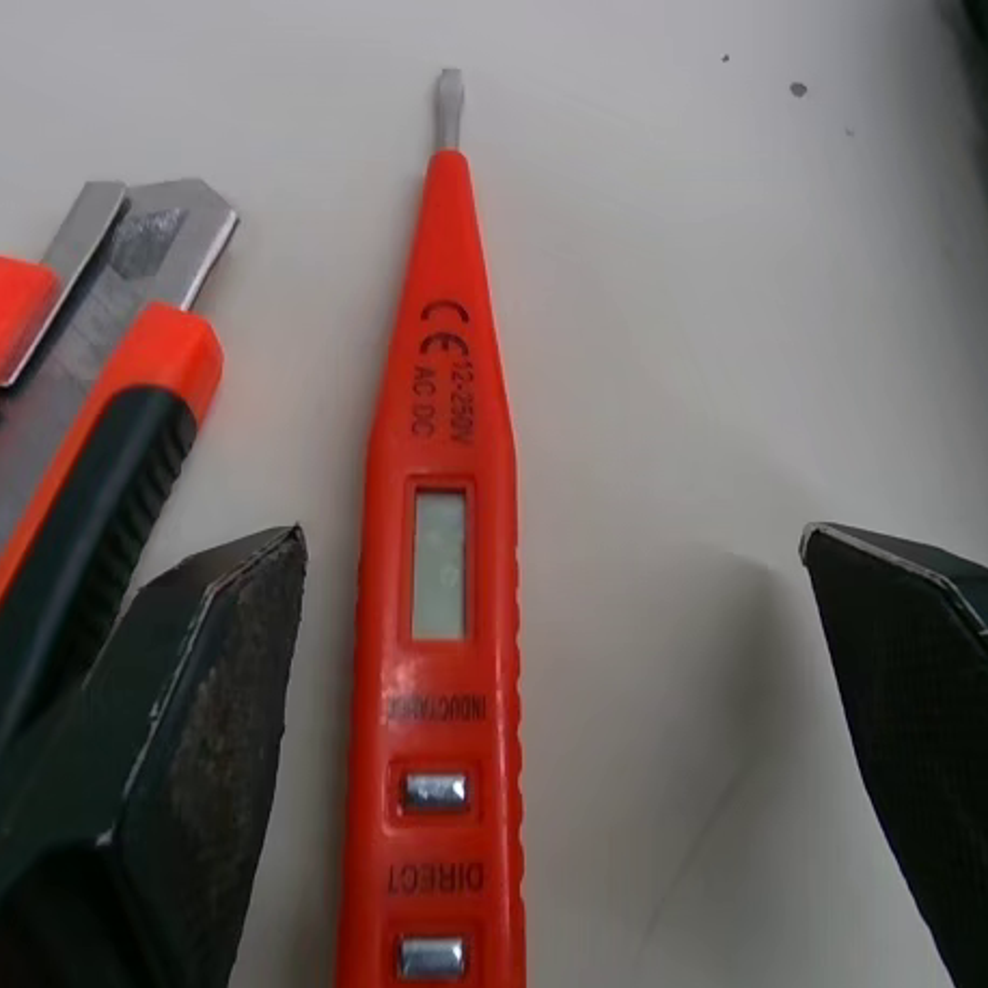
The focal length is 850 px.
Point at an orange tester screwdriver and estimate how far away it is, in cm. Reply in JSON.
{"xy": [432, 937], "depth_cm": 8.2}
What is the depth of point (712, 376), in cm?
11.7
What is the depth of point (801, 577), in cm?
10.7
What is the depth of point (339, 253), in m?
0.121
